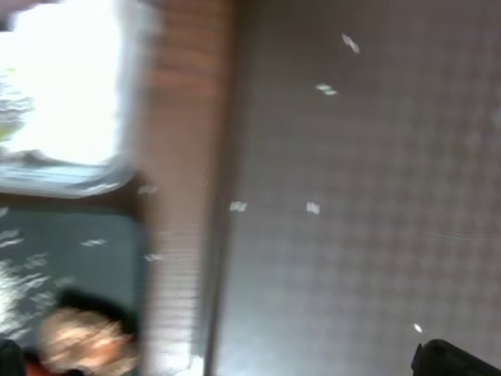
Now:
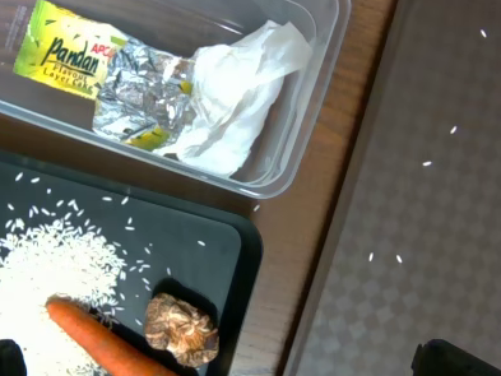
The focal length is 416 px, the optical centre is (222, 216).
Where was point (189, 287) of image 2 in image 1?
[92, 294]
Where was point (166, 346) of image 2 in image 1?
[76, 363]
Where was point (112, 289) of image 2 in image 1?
[10, 312]
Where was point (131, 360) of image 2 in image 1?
out of view
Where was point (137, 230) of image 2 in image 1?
[17, 243]
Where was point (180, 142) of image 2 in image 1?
[31, 134]
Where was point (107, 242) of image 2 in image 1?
out of view
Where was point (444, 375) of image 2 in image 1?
on the gripper
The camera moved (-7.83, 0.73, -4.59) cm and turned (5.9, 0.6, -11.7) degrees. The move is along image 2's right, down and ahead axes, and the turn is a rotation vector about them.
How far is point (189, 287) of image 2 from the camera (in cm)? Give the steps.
In image 1: (92, 294)
Lens distortion: small
With the camera's turn undone = (92, 294) rotated by (-5.9, -0.6, 11.7) degrees = (66, 310)
Shift in x = 66 - 189 = -123 px
Pixels from centre = 66 - 222 = -156 px
Depth = (focal length * move right - pixels from centre * move ahead) / shift = (416 * (-7.83) - (-156) * (-4.59)) / (-123) = (-3257.28 - 716.04) / (-123) = -3973.32 / (-123) = 32.3 cm
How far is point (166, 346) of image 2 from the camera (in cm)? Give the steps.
In image 1: (76, 363)
Lens distortion: small
With the camera's turn undone = (76, 363) rotated by (-5.9, -0.6, 11.7) degrees = (33, 378)
Shift in x = 33 - 166 = -133 px
Pixels from centre = 33 - 222 = -189 px
Depth = (focal length * move right - pixels from centre * move ahead) / shift = (416 * (-7.83) - (-189) * (-4.59)) / (-133) = (-3257.28 - 867.51) / (-133) = -4124.79 / (-133) = 31.0 cm
